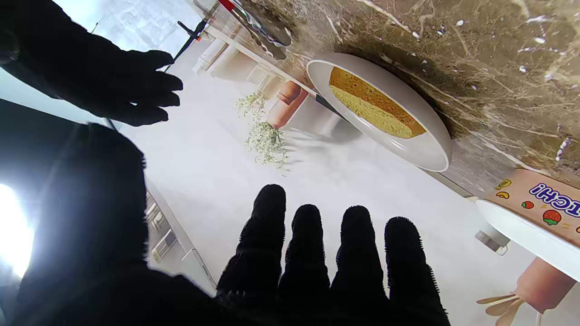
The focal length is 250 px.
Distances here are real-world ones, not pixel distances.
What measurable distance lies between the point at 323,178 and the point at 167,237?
0.574 metres

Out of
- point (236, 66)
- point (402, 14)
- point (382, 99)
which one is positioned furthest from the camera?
point (236, 66)

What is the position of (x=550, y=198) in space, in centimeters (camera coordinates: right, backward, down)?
(25.2, -23.6, 3.0)

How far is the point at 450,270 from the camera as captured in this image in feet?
1.823

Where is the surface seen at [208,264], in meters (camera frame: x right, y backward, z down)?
(-0.258, -0.766, 0.299)

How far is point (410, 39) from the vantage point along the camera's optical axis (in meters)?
0.216

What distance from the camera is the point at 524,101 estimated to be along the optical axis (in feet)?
0.605

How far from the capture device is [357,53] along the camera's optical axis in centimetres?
30.6

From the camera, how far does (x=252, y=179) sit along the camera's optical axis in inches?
31.23

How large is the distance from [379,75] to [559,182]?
8.15 inches

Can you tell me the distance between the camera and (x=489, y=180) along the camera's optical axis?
14.24 inches

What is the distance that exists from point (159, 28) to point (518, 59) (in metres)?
2.528

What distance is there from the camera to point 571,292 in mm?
471

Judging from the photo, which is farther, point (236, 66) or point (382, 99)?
point (236, 66)

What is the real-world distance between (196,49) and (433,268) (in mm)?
1140

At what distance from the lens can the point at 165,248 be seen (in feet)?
2.749

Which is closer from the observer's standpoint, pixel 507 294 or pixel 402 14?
pixel 402 14

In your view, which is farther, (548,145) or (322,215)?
(322,215)

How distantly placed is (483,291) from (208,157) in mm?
842

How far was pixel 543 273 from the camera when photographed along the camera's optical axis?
19.44 inches

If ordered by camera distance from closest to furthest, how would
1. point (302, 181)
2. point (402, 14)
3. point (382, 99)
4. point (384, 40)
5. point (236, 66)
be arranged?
point (402, 14)
point (384, 40)
point (382, 99)
point (302, 181)
point (236, 66)

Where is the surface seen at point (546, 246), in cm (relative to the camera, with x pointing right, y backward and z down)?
(25.4, -24.1, 7.8)

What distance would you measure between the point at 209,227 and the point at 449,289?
66.8 centimetres
